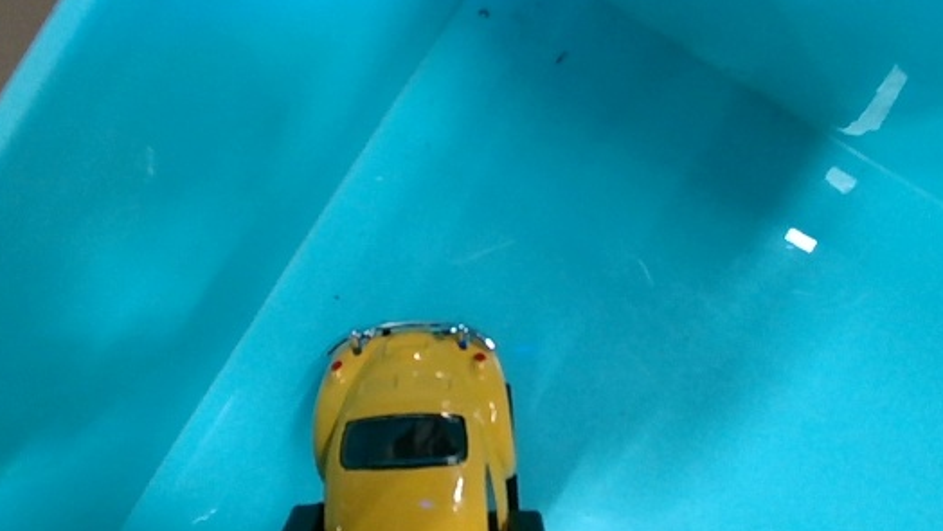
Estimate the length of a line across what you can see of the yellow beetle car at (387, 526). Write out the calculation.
True size: about 3.7 cm
Opposite edges: (324, 529), (506, 521)
Apparent size = sqrt((506 - 324)^2 + (529 - 521)^2) = 182 px
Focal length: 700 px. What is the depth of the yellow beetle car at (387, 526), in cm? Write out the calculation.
Depth = focal length * true size / apparent size = 700 * 3.7 / 182 = 14.2 cm
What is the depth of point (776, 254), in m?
0.174
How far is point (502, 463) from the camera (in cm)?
15.0
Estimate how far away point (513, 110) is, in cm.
18.2
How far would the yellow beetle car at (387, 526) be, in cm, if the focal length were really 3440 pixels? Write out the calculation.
Depth = focal length * true size / apparent size = 3440 * 3.7 / 182 = 69.9 cm
